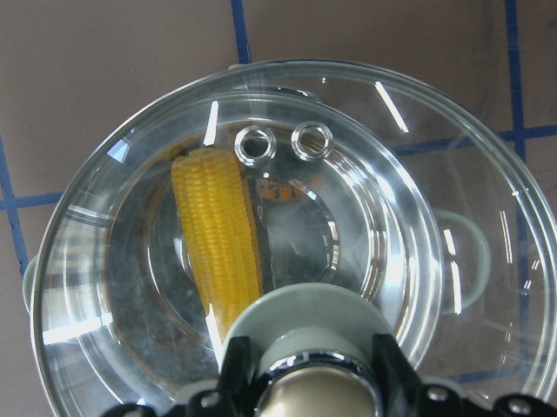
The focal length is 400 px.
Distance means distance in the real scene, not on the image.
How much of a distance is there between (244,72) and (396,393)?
154mm

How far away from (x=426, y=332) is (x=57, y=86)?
0.371 meters

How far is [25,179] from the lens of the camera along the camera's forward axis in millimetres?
380

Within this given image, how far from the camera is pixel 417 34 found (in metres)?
0.362

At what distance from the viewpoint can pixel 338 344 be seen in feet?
0.461

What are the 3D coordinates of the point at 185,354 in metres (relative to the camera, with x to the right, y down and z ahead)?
(-0.065, 0.098, 0.264)

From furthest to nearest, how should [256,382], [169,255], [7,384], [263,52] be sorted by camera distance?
1. [7,384]
2. [263,52]
3. [169,255]
4. [256,382]

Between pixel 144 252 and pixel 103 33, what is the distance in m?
0.223

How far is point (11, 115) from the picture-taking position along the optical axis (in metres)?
0.371

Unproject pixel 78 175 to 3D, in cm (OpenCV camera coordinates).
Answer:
(-9.8, -1.5, 19.2)

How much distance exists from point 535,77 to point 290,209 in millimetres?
268

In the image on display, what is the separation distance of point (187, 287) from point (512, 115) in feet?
1.069

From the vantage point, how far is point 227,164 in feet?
0.837

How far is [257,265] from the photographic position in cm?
28.1

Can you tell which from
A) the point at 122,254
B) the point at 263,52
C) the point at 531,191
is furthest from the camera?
the point at 263,52

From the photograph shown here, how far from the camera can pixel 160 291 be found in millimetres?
267

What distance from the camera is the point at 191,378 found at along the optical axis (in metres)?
0.258

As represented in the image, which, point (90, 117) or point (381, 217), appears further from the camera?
point (90, 117)

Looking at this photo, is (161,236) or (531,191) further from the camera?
(161,236)

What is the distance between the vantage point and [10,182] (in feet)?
1.248

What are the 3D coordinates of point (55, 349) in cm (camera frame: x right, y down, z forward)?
(-11.6, 7.3, 20.3)

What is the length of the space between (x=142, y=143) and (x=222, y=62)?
0.591 feet

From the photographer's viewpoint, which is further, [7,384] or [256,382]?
[7,384]
